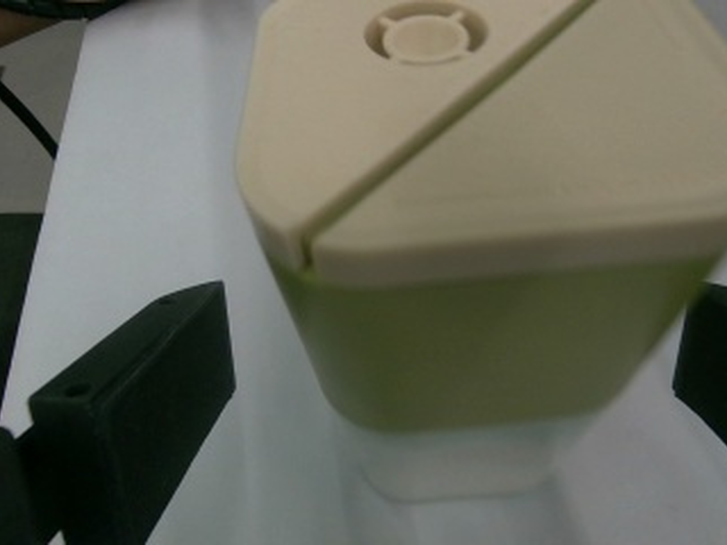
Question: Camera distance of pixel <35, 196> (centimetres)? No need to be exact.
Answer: approximately 122 centimeters

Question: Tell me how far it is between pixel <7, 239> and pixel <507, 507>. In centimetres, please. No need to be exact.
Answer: approximately 40 centimeters

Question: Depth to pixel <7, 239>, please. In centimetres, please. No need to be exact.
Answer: approximately 39 centimeters

